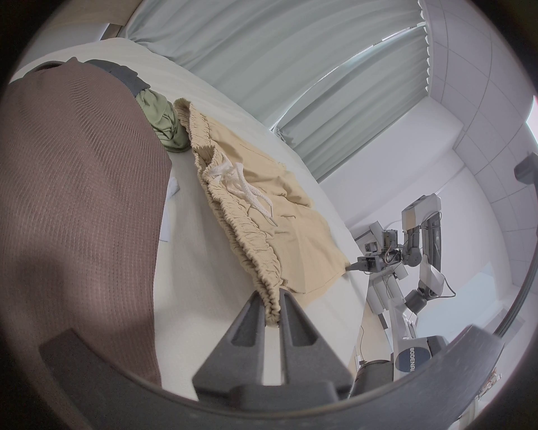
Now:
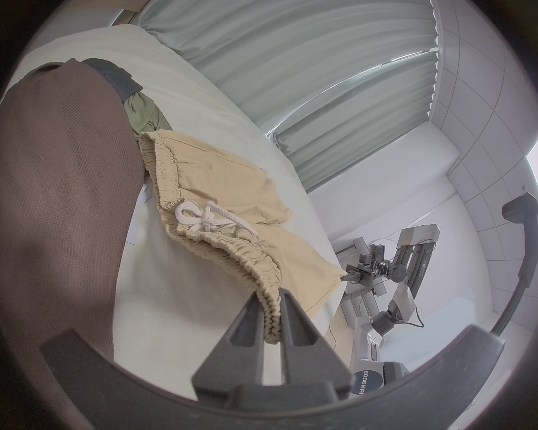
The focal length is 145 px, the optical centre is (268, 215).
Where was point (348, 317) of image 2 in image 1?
[372, 303]
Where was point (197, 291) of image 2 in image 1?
[245, 286]
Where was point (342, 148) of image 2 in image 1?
[347, 133]
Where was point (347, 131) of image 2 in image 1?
[349, 116]
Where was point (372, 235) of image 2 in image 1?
[386, 220]
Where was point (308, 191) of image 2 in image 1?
[318, 181]
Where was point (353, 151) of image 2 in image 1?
[357, 135]
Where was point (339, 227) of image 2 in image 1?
[353, 214]
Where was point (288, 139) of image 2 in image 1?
[292, 132]
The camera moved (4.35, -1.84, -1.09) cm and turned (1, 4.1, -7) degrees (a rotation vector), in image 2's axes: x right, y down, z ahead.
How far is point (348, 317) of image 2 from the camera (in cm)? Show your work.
Same point in image 1: (372, 303)
Lens distortion: too large to triangulate
Depth by eye ≈ 188.3 cm
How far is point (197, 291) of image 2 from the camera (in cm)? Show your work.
Same point in image 1: (245, 286)
Lens distortion: too large to triangulate
Depth by eye ≈ 16.1 cm
